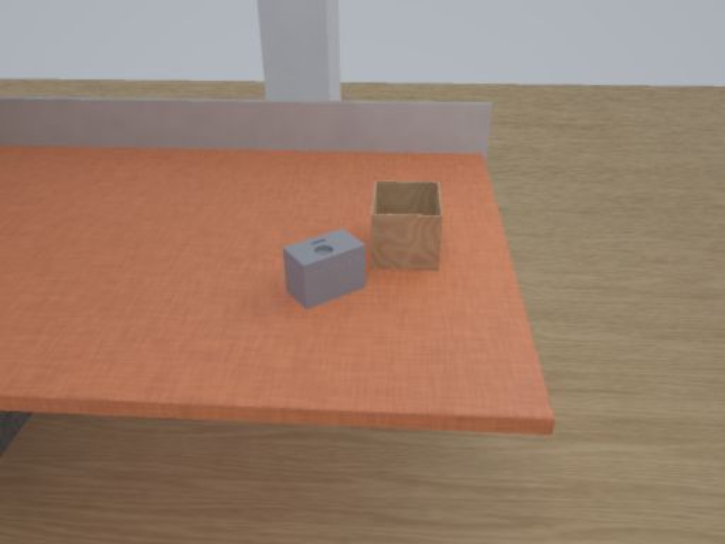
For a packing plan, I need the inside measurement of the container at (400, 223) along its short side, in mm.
Approx. 109 mm

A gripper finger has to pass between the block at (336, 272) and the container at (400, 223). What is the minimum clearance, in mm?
Approx. 39 mm

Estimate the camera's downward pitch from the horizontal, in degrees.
Approx. 32 deg

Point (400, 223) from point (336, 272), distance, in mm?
Approx. 138 mm

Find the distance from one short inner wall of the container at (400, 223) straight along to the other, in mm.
Approx. 131 mm

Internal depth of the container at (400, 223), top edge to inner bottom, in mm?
Approx. 100 mm

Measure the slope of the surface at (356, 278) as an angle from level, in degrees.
Approx. 90 deg

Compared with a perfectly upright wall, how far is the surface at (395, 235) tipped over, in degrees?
Approx. 0 deg

